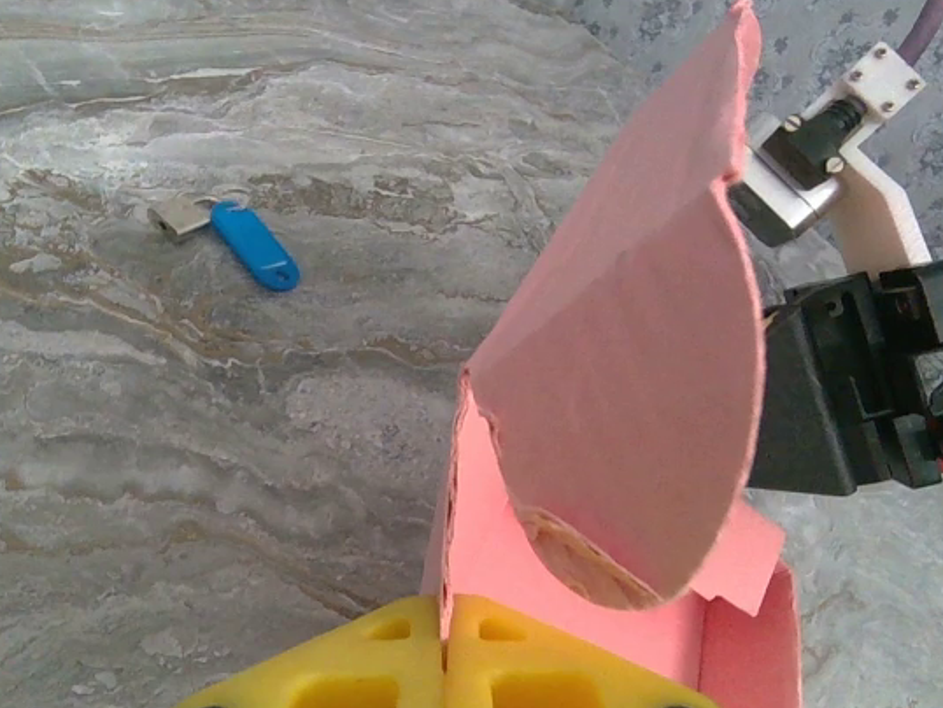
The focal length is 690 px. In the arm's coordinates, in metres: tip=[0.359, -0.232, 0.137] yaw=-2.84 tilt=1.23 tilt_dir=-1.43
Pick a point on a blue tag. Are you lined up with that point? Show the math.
Blue tag: at (241, 230)
Where the gripper would land, going straight down: (440, 640)
Error right in the image ~ -0.045 m
Error up in the image ~ 0.205 m
Image right, in the arm's axes = (cos(yaw), sin(yaw)) = (cos(-2.84), sin(-2.84)) = (-0.955, -0.297)
Image up, in the arm's axes = (-sin(yaw), cos(yaw)) = (0.297, -0.955)
Move = error right * image right + error up * image up = -0.045 * (-0.955, -0.297) + 0.205 * (0.297, -0.955) = (0.104, -0.182) m
Target = tip + move = (0.359, -0.232) + (0.104, -0.182) = (0.463, -0.414) m
Distance to move = sqrt(0.104**2 + (-0.182)**2) = 0.210 m
Lined up (within 0.02 m)? 0.210 >= 0.02, so no
